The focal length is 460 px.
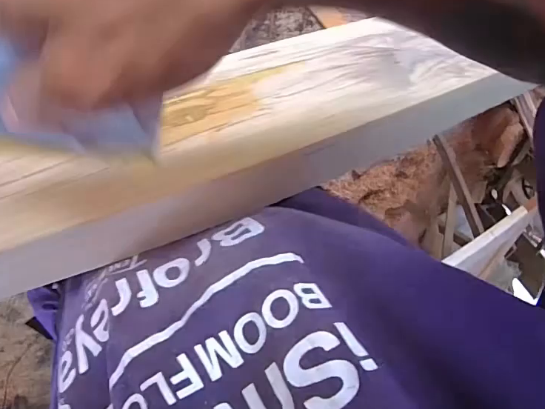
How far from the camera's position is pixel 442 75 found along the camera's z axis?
365 millimetres

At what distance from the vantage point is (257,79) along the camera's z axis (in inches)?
13.77

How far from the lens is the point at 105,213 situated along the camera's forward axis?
0.262 m

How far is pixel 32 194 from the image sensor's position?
0.843 feet

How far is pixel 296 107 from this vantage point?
325 mm

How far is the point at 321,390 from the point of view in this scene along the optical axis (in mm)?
179

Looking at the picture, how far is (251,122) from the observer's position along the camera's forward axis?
31.2 centimetres

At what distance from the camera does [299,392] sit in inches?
7.20

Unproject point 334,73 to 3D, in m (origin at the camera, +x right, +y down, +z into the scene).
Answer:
(0.054, -0.104, 0.360)

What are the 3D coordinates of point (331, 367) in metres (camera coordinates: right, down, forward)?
(0.027, 0.068, 0.183)

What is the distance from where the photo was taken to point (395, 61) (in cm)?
37.6
